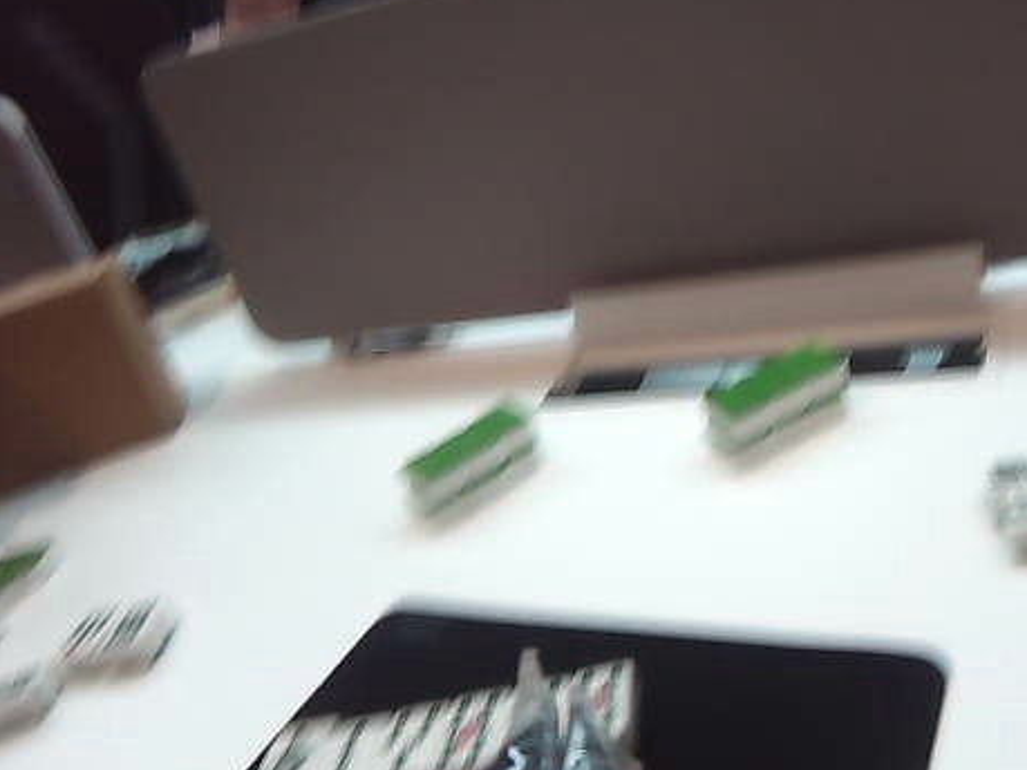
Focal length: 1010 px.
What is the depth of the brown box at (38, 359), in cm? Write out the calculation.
Real span ~ 18.9 cm
Endpoints: (11, 285), (77, 463)
Apparent span = sqrt((77 - 11)**2 + (463 - 285)**2) = 190 px
Distance from the camera = focal length * real span / apparent span = 1010 * 18.9 / 190 = 100.5 cm
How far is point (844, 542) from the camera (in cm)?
60.7
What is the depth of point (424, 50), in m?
0.890
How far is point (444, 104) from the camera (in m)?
0.912
